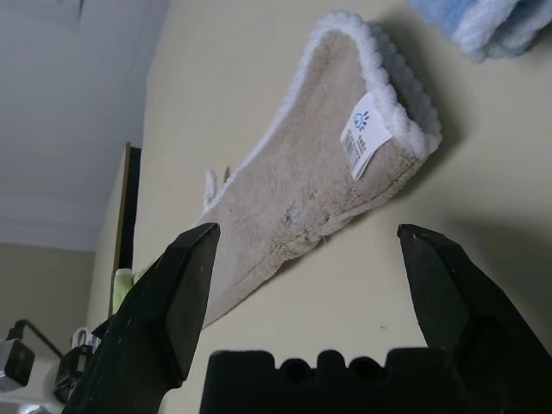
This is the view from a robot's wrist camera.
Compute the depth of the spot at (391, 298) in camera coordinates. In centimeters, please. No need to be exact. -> Maybe 16 cm.
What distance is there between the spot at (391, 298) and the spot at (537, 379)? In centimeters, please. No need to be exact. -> My estimate is 10 cm.
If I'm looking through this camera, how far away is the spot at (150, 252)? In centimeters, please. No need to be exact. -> Its depth is about 74 cm.
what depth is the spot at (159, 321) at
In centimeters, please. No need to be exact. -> Roughly 8 cm from the viewpoint.
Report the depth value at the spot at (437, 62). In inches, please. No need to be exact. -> The camera is 6 in from the spot at (437, 62).
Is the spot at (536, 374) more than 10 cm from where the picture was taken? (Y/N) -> N.
